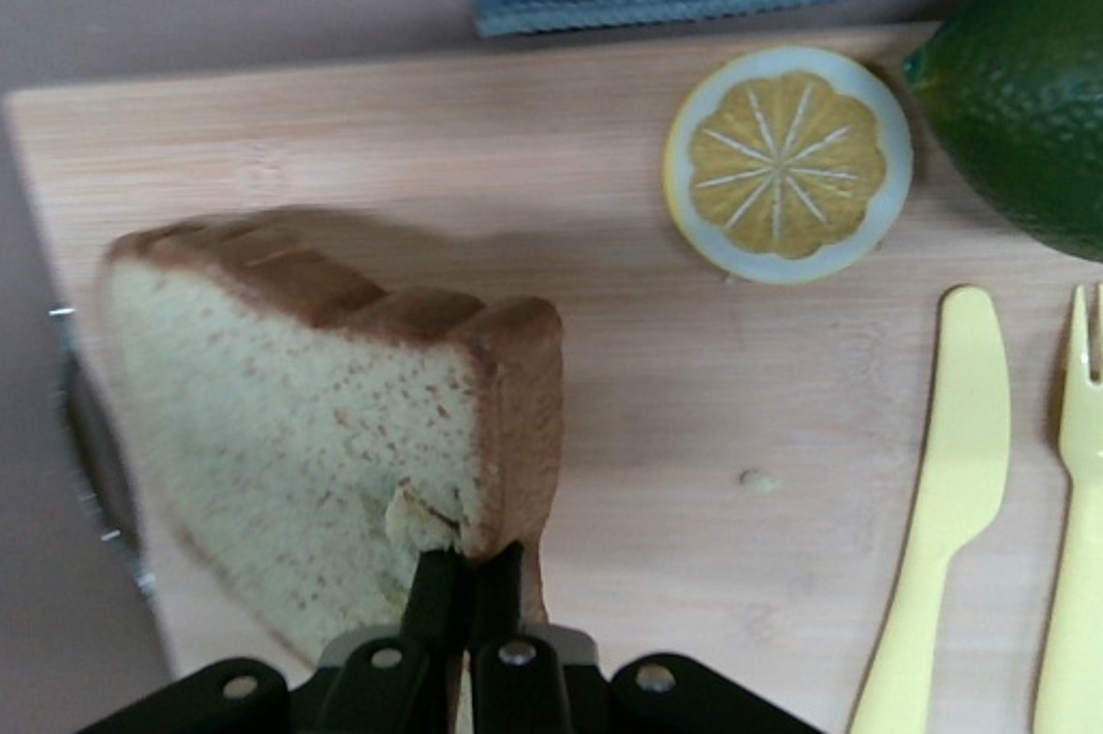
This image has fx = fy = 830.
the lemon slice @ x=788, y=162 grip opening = 0.058 m.
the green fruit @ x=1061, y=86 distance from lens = 0.140 m.
